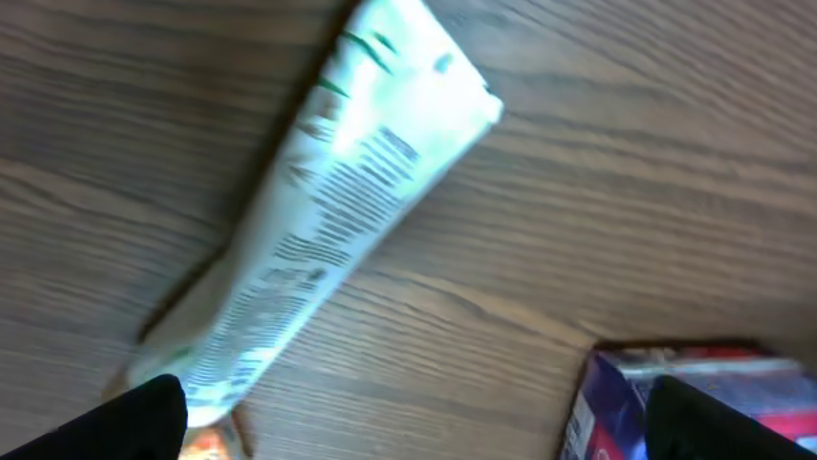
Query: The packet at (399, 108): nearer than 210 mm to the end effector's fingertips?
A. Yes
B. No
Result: A. Yes
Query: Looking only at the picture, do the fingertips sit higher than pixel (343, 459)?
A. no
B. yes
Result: B. yes
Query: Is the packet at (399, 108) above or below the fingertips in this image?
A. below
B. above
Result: B. above
